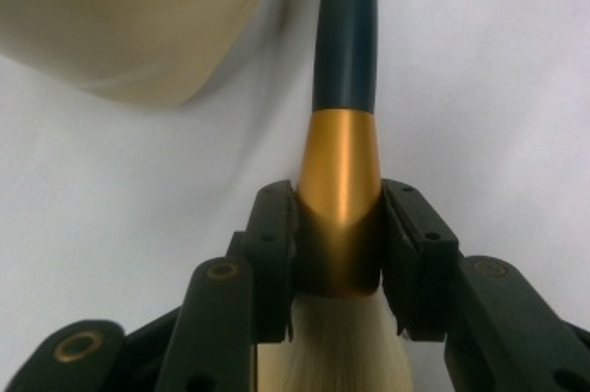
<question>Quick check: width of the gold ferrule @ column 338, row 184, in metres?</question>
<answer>About 0.017 m, judging by the image.</answer>
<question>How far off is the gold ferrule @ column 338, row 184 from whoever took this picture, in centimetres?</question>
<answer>Approximately 7.7 cm.</answer>
